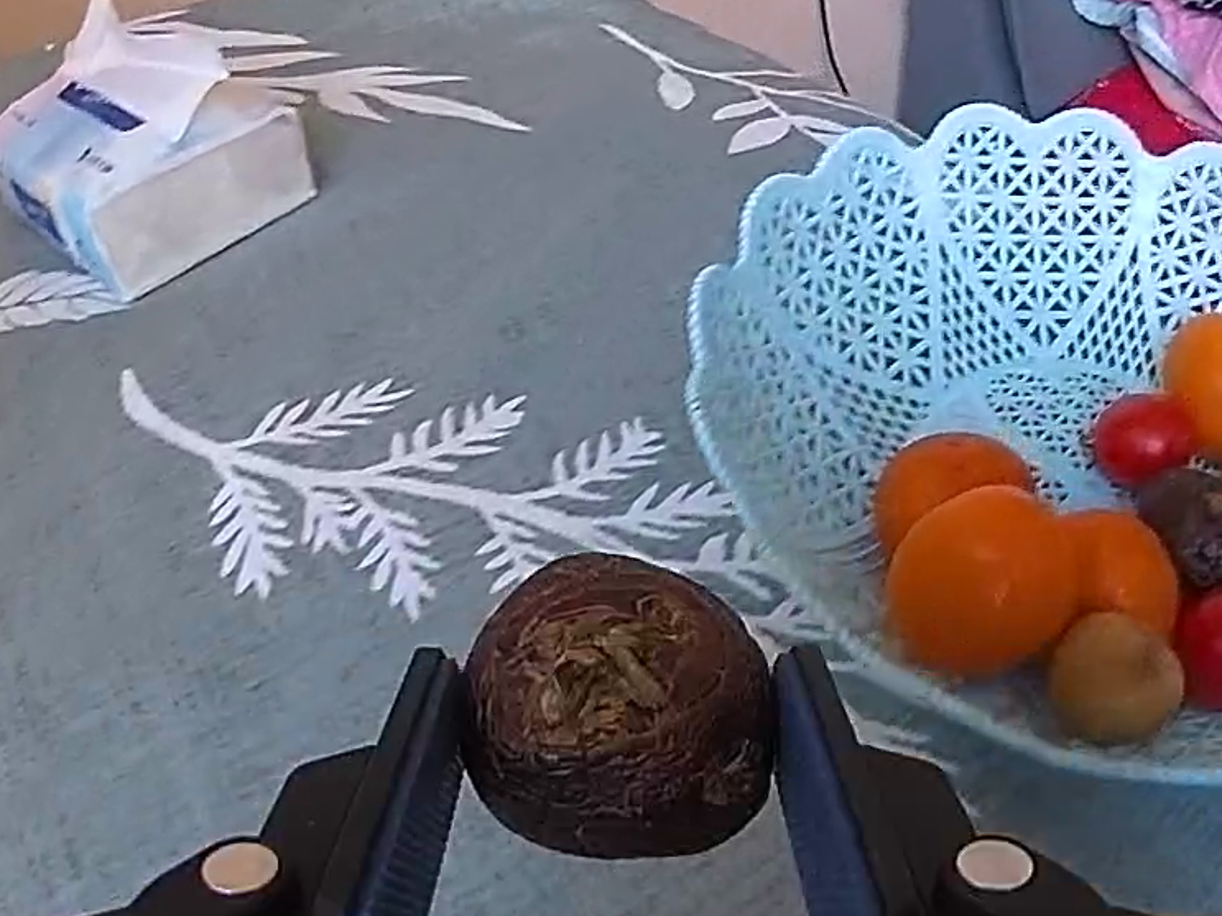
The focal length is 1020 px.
From the camera, how far is the dark brown round fruit @ column 622, row 693 in inches?
4.2 inches.
Is the dark brown round fruit @ column 622, row 693 more than 0.7 inches in width?
Yes.
Please compute the straight-line distance between the fruit basket @ column 997, row 277 and the tissue pack @ column 137, row 158. In inches, please.
11.4 inches.
